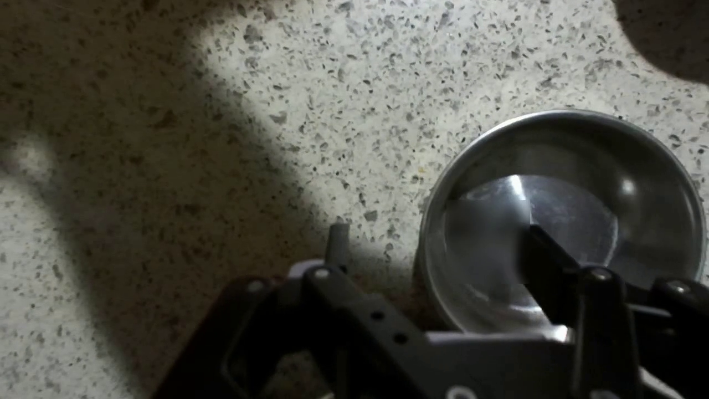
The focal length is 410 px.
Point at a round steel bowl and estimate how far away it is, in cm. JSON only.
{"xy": [567, 170], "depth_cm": 19.3}
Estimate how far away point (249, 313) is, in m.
0.10
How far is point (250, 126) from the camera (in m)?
0.22
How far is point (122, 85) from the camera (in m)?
0.22
